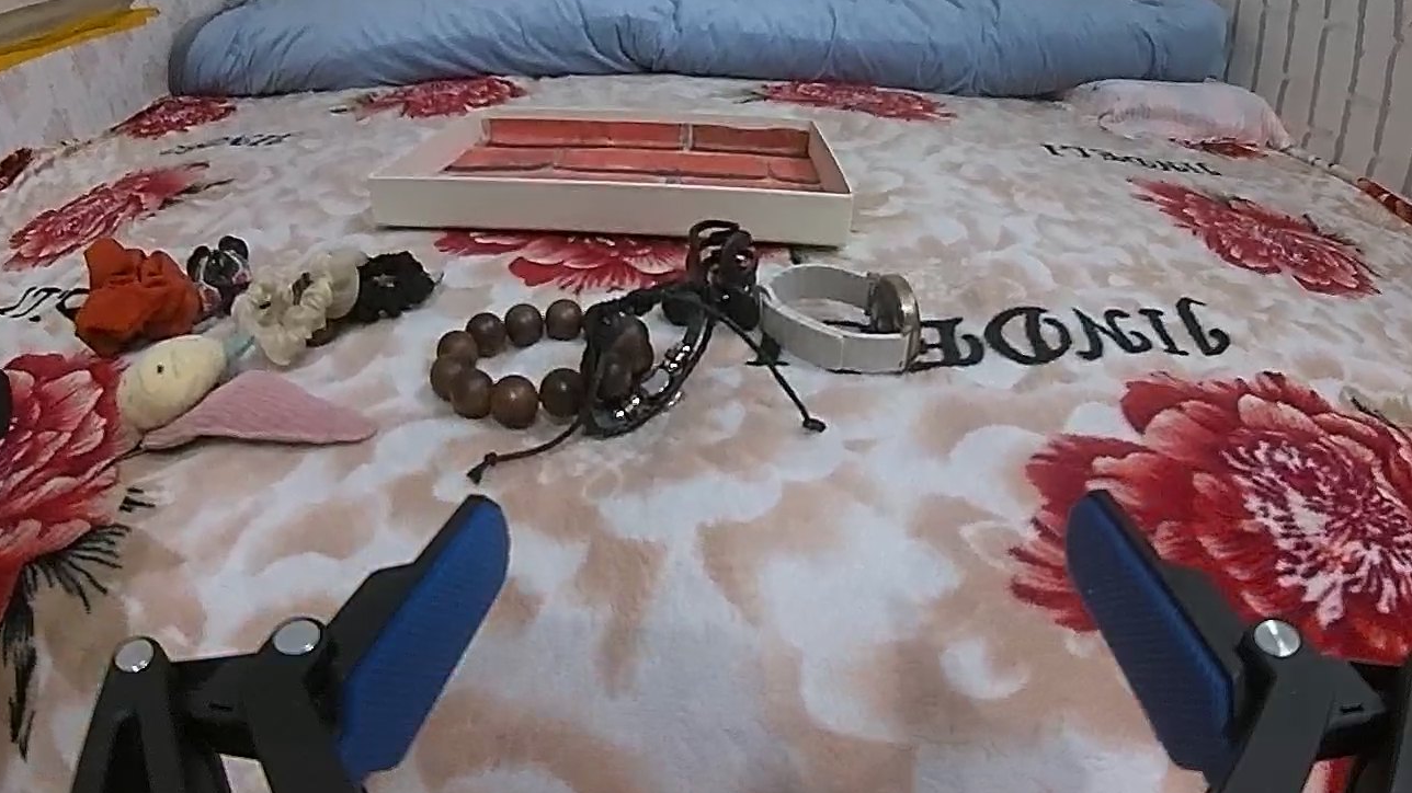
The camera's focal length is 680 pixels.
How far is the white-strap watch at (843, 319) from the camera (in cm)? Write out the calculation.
Real size ≈ 7.5 cm
Opposite edges: (760, 306), (920, 331)
Apparent size = √((920 − 760)² + (331 − 306)²) = 162 px
Distance from the camera = focal length × real size ÷ apparent size = 680 × 7.5 ÷ 162 = 31.5 cm
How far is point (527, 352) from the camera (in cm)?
29.4
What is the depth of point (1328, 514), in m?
0.19
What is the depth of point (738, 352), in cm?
31.2
